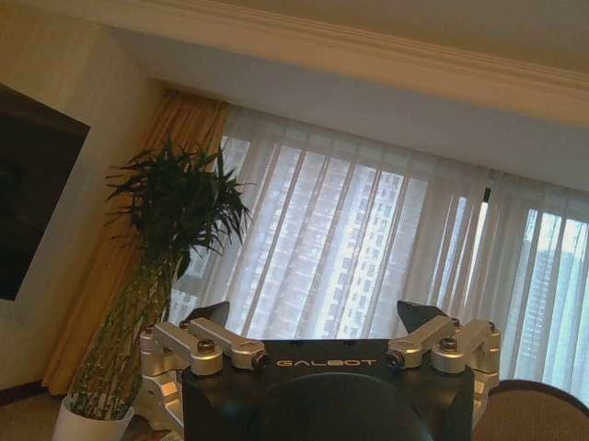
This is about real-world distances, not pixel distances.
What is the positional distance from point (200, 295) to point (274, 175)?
3.333ft

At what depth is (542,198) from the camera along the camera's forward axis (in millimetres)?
2510

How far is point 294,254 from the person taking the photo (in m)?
2.549

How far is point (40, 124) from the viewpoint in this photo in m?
1.705

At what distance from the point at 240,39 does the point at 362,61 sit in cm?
65.0

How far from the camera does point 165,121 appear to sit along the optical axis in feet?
8.768

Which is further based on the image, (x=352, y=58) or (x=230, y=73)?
(x=230, y=73)

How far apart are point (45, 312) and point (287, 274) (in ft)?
5.088

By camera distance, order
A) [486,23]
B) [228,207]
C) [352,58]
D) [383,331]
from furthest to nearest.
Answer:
[383,331]
[228,207]
[352,58]
[486,23]

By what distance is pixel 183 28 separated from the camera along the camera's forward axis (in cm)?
194.8

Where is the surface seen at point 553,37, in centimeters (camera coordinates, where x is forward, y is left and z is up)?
(151.1, -108.6, 79.7)

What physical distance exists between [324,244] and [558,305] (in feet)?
5.184

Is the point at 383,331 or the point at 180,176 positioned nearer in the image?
the point at 180,176

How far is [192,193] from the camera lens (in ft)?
6.013

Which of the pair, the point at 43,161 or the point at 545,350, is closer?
the point at 43,161

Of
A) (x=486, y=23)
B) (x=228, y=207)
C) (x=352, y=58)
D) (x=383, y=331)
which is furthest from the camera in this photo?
(x=383, y=331)

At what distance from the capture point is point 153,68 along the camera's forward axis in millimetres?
2371

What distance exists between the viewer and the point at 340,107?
2155 millimetres

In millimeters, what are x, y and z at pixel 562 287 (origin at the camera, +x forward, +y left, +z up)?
(2378, -1771, -404)

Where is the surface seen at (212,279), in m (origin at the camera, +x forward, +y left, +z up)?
(2.578, 0.591, -0.382)

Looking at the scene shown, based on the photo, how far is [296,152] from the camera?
2709mm

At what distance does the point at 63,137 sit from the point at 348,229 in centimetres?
177.0

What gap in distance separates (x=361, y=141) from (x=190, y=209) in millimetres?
1433
